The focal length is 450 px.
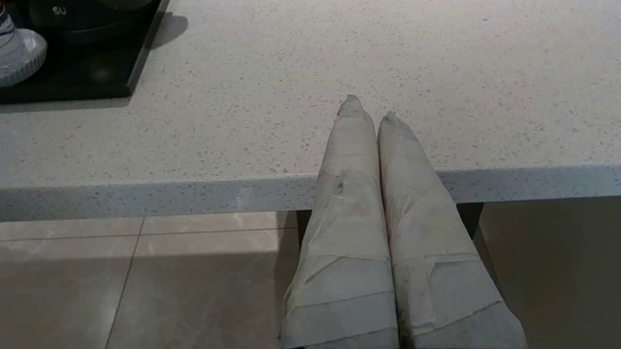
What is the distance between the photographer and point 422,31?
443 mm

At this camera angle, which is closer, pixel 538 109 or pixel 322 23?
pixel 538 109

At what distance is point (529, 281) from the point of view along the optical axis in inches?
36.22

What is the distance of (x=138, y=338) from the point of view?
1.16 metres

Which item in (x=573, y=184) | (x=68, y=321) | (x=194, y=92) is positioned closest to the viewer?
(x=573, y=184)

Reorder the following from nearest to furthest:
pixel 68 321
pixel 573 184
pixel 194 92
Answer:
pixel 573 184 < pixel 194 92 < pixel 68 321

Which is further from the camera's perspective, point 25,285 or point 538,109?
point 25,285

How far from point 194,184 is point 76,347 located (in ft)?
3.49

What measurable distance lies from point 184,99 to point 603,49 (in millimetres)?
387

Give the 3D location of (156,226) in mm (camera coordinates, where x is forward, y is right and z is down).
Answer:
(1392, -465, 157)

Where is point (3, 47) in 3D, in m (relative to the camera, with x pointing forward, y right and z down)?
(0.389, -0.259, -0.107)

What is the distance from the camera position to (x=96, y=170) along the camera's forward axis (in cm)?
33.3

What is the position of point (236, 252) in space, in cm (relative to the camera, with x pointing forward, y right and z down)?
(131.7, -21.3, 22.2)

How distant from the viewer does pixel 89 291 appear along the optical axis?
4.102 feet

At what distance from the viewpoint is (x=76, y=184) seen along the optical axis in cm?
32.0

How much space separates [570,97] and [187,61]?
0.34 meters

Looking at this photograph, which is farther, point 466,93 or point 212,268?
point 212,268

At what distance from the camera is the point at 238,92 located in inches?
15.26

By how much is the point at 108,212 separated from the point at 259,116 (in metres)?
0.13

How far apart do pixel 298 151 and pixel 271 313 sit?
3.083ft

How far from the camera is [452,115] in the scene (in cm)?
34.8

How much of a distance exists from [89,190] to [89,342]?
1.01m

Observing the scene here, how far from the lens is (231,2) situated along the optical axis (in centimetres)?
50.6
